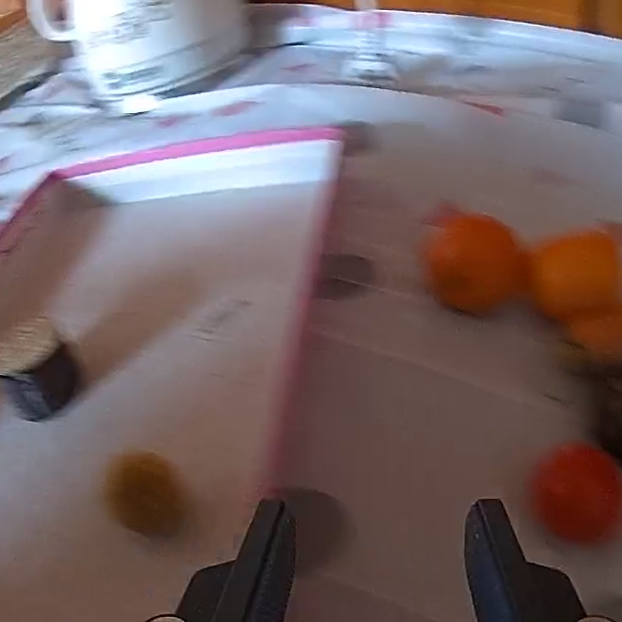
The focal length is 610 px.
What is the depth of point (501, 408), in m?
0.214
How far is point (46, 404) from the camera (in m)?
0.217
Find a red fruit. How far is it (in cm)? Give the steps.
Location: (579, 492)
Endpoints: (553, 537), (605, 453)
Apparent span = √((605 - 553)² + (537 - 453)²) = 99 px
Physical span ≈ 2.9 cm
Depth = focal length × physical span / apparent span = 610 × 2.9 / 99 = 17.9 cm
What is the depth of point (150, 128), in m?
0.398
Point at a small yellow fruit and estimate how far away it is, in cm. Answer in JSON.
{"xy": [142, 489], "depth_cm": 17.9}
